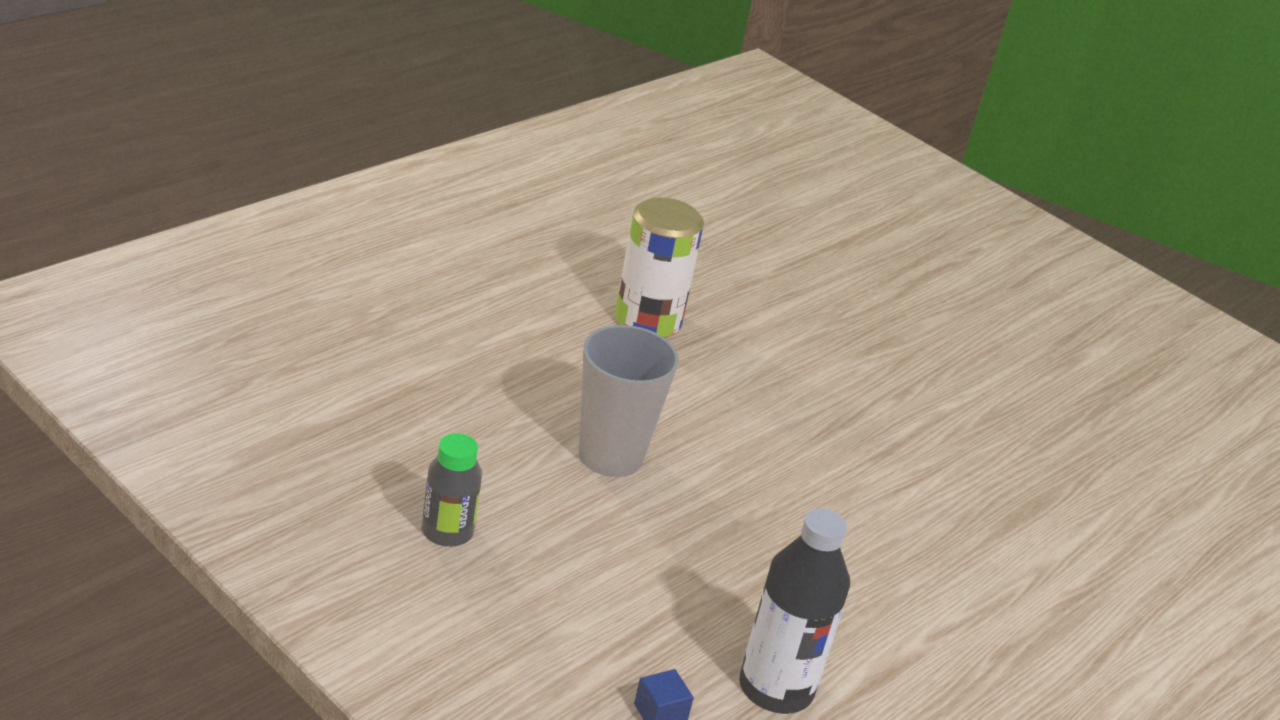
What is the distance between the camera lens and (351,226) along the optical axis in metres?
1.685

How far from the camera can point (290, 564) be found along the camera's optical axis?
4.235 feet

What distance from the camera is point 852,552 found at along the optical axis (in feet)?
4.621

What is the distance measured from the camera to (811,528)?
1.171 meters

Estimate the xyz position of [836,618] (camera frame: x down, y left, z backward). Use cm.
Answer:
(18.4, -14.0, -120.6)

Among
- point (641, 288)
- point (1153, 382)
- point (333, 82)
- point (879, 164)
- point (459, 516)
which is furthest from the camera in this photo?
point (333, 82)

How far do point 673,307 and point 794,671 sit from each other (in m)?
0.466

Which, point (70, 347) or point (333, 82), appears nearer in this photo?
point (70, 347)

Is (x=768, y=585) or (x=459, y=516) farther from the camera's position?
(x=459, y=516)

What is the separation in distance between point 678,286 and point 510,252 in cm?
20.5

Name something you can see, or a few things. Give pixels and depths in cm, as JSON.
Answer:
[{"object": "can", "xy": [659, 265], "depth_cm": 155.8}, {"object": "bottle", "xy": [797, 617], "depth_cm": 119.3}]

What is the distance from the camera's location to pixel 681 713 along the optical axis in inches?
47.79

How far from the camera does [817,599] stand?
3.881ft

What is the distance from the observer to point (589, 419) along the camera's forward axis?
1.409 metres

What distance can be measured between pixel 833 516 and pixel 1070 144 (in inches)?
110.62

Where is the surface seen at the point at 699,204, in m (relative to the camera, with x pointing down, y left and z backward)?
(-0.168, -0.064, -1.831)

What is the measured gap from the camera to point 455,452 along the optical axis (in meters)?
1.294

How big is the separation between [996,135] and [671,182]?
2.184 meters
